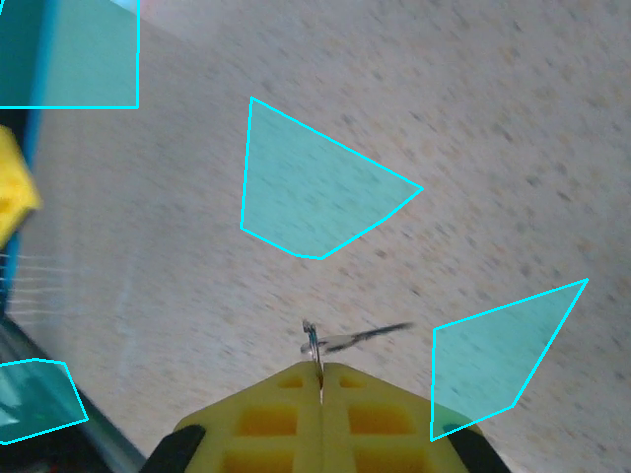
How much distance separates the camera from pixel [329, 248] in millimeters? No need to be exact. 204 mm
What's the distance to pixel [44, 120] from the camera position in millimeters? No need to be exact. 517 mm
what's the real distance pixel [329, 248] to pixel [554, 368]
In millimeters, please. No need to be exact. 111 mm
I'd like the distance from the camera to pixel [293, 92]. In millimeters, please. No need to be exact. 232 mm
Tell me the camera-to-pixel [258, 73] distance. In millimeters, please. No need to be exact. 253 mm
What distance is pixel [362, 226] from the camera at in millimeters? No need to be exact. 194 mm
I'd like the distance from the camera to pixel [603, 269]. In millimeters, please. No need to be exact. 132 mm
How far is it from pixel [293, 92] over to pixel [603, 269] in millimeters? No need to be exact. 181 mm
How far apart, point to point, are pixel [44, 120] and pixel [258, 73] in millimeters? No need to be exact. 426 mm
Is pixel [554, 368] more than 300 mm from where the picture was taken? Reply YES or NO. NO
